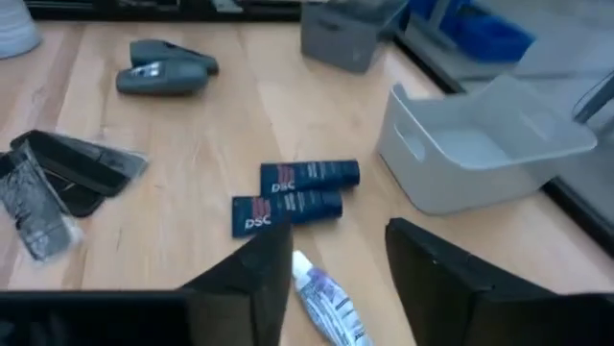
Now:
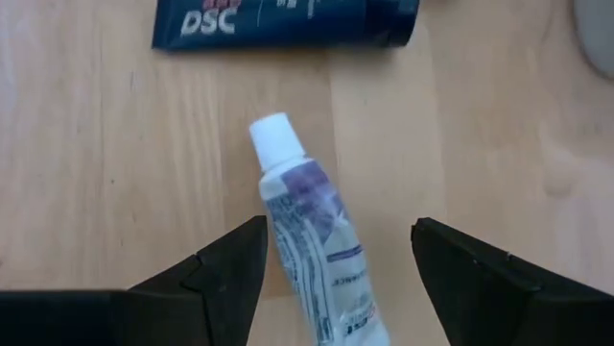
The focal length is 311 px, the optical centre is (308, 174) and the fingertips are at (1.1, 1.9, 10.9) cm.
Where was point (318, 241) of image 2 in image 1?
[328, 301]
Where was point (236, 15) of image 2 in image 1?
[270, 217]
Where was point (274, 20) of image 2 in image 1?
[287, 216]
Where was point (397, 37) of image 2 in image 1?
[337, 214]
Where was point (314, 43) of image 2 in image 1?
[304, 222]
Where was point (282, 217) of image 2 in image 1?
[310, 295]
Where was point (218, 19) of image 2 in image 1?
[262, 220]
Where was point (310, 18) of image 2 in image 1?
[302, 213]
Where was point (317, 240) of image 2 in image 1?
[328, 301]
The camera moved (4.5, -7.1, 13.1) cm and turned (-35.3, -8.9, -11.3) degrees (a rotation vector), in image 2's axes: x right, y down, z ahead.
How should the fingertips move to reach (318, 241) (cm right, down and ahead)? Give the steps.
Same point in image 1: (328, 301)
Lens distortion: small
Without the rotation = (328, 301) rotated by (35.3, 8.9, 11.3) degrees = (371, 109)
Disparity in y = 109 - 241 = -132 px
Pixels from centre = 109 - 174 = -65 px
Depth = (focal length * move down - pixels from centre * move ahead) / disparity = (311 * (-7.1) - (-65) * 13.1) / (-132) = (-2208.1 - (-851.5)) / (-132) = -1356.6 / (-132) = 10.3 cm
Right of the camera = (x - centre x) * depth / focal length = (318 - 308) * 10.3 / 311 = 0.3 cm
Down from the camera = (y - centre y) * depth / focal length = (241 - 174) * 10.3 / 311 = 2.2 cm
From the fingertips = (right, down, depth) - fingertips = (0.3, 2.2, 10.3) - (1.1, 1.9, 10.9) = (-0.8, 0.3, -0.6) cm
Would the fingertips close on that exact spot? yes
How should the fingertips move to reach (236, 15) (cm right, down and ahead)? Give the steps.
Same point in image 1: (270, 217)
Lens distortion: small
Without the rotation = (270, 217) rotated by (35.3, 8.9, 11.3) degrees = (331, 9)
Disparity in x = 331 - 236 = 95 px
Pixels from centre = 331 - 308 = 23 px
Depth = (focal length * move right - pixels from centre * move ahead) / disparity = (311 * 4.5 - 23 * 13.1) / 95 = (1399.5 - 301.3) / 95 = 1098.2 / 95 = 11.6 cm
Right of the camera = (x - centre x) * depth / focal length = (236 - 308) * 11.6 / 311 = -2.7 cm
Down from the camera = (y - centre y) * depth / focal length = (15 - 174) * 11.6 / 311 = -5.9 cm
From the fingertips = (right, down, depth) - fingertips = (-2.7, -5.9, 11.6) - (1.1, 1.9, 10.9) = (-3.8, -7.8, 0.7) cm
Would the fingertips close on that exact spot? no
